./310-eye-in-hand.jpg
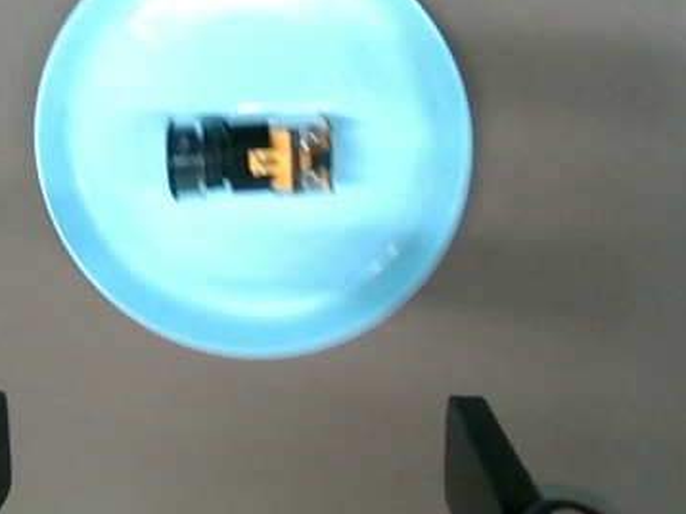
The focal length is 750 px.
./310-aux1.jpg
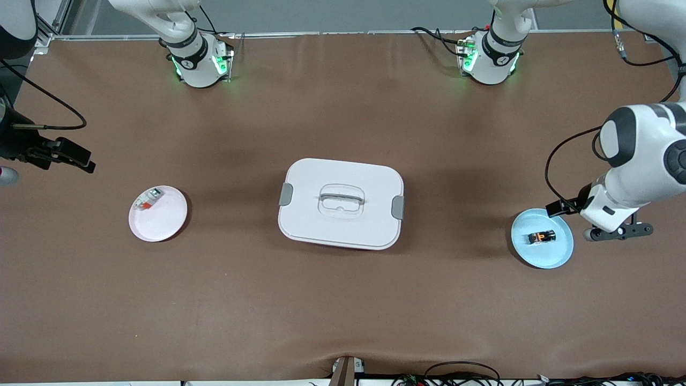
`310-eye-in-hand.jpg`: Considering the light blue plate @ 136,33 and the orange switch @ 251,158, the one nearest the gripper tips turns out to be the orange switch.
